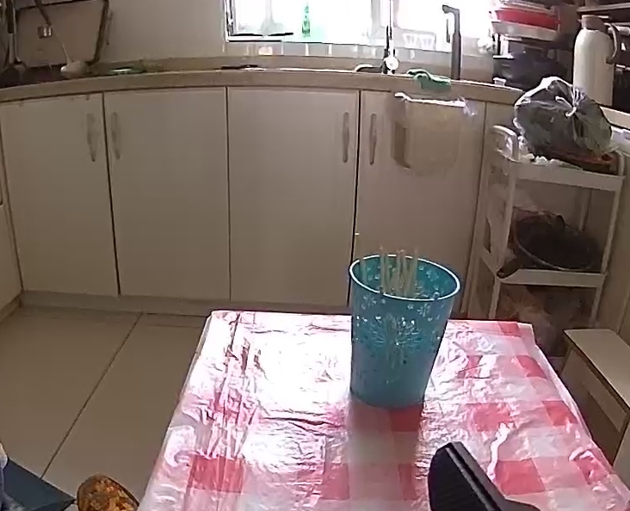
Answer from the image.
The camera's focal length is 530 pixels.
### By what amount is pixel <204, 283> deeper than the blue basket at <402, 334>?
Around 1.04 m.

### By what amount is pixel <83, 45> deeper than pixel <408, 133>?
Around 0.36 m.

### By what amount is pixel <108, 455> deeper than pixel <621, 498>?
Around 0.62 m.

### how far away is pixel <571, 317> from the camera in this shot
Around 1.41 m.

### Checking: how far is pixel <476, 300> from my camera right now?
Around 1.56 m.

### How far apart are pixel <621, 498> and the blue basket at <402, 334> in real space, point to point?
Around 0.32 m.

### Estimate the true distance between pixel <476, 300> and pixel <204, 283>.
Around 0.84 m.

### How far is it from pixel <108, 455> over to pixel <571, 317>?
Around 1.29 m.

